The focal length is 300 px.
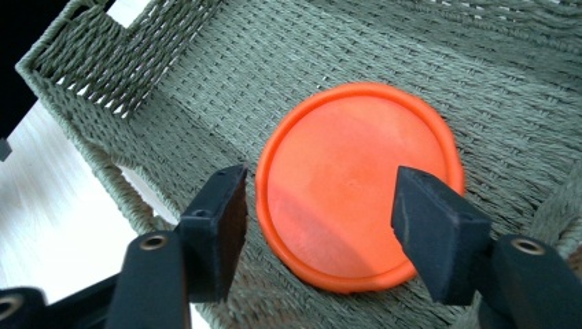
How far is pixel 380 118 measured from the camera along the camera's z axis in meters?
0.22

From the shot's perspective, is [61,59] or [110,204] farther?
[110,204]

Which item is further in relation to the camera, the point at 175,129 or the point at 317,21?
the point at 175,129

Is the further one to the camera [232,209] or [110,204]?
[110,204]

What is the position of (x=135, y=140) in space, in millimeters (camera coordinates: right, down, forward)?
(-160, -25, 306)

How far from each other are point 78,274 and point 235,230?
13.17 inches

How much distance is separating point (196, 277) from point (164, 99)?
31.9cm

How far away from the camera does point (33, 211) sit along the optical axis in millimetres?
390

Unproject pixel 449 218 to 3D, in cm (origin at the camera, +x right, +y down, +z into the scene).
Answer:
(3.8, 1.3, 7.2)

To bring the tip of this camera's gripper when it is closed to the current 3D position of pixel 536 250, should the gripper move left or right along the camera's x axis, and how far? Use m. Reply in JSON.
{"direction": "right", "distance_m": 0.043}

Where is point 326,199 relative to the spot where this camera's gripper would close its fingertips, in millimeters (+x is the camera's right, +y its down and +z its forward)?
(17, 19, 106)

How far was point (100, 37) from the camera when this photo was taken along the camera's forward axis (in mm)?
290

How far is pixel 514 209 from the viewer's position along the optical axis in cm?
18.8

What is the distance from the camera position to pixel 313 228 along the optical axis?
21.5cm

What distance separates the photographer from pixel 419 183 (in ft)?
0.29

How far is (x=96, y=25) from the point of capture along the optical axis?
0.925ft

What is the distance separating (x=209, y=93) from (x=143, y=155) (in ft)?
0.32

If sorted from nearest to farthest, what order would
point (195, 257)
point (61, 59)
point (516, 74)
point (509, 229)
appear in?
point (195, 257), point (509, 229), point (516, 74), point (61, 59)

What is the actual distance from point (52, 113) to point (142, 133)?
12.9cm

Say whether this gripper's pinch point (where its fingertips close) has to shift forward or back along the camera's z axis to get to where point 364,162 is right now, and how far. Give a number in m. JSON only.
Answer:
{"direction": "forward", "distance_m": 0.103}

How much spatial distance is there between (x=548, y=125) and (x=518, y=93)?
29mm

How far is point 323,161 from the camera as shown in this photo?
8.96 inches

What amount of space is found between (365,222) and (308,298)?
7.2cm

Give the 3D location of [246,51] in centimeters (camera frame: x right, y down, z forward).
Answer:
(-4.8, -12.3, 32.3)

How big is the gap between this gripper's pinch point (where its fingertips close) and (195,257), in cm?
5.4

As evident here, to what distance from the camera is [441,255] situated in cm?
7.4

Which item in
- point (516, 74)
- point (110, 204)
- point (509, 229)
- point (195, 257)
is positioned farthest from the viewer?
point (110, 204)
